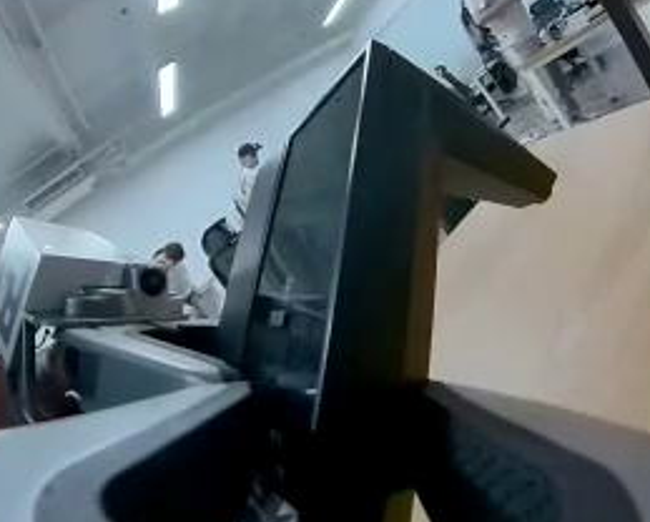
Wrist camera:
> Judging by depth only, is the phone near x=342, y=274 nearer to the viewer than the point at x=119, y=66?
yes
